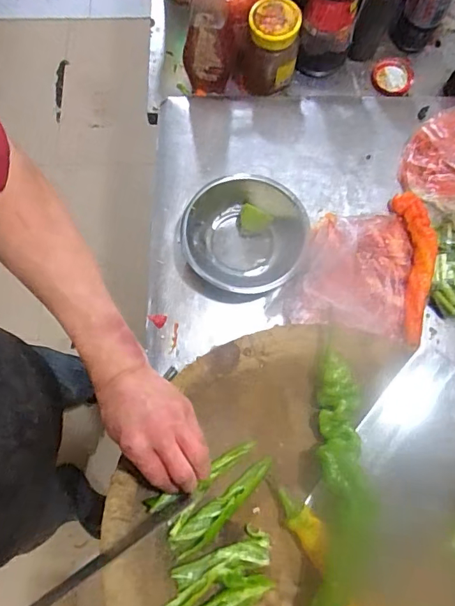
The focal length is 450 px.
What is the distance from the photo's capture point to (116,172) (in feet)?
5.017

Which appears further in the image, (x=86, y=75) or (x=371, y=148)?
(x=86, y=75)

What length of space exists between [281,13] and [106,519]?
0.659m

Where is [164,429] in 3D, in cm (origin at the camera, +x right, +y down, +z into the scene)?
(-5.5, 10.9, 39.4)

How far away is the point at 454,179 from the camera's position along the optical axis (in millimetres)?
618

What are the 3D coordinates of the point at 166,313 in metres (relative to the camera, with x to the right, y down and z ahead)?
(-0.084, 0.013, 0.608)

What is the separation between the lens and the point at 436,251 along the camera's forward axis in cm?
59.8

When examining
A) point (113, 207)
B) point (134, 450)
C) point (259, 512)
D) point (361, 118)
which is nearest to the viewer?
point (134, 450)

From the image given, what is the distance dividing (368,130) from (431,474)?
0.487 metres

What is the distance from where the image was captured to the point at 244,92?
714 millimetres

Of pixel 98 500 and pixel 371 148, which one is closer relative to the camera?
pixel 371 148

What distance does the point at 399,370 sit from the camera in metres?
0.475

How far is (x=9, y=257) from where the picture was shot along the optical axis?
0.386 meters

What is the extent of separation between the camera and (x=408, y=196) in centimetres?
62.7

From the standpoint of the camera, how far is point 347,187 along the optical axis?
2.183 feet

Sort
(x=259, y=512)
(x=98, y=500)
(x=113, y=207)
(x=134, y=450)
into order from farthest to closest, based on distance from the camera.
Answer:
(x=113, y=207)
(x=98, y=500)
(x=259, y=512)
(x=134, y=450)

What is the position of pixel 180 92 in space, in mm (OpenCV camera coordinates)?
(-75, -334, 713)

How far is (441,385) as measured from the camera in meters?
0.476

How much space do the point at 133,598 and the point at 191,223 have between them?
42.7 cm

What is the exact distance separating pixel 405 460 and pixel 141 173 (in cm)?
128.5

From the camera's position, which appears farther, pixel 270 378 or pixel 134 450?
pixel 270 378

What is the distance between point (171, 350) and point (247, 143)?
32.6 centimetres

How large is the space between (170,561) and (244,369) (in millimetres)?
197
